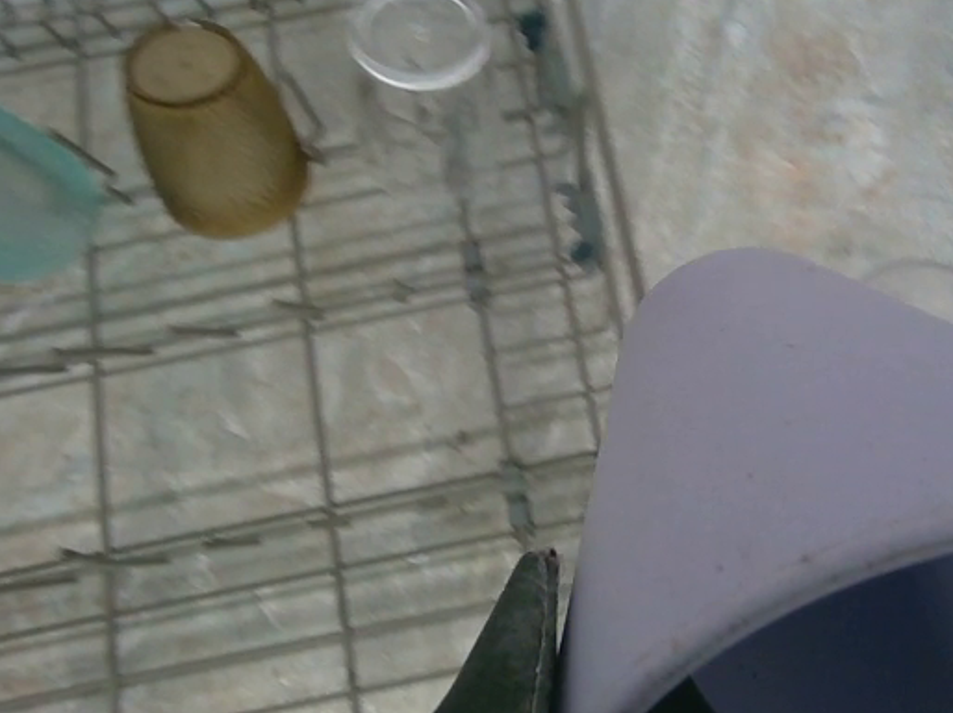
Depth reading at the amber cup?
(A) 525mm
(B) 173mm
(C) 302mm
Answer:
(C)
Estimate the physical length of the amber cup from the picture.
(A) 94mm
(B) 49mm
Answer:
(A)
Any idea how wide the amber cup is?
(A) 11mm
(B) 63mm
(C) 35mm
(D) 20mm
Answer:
(B)
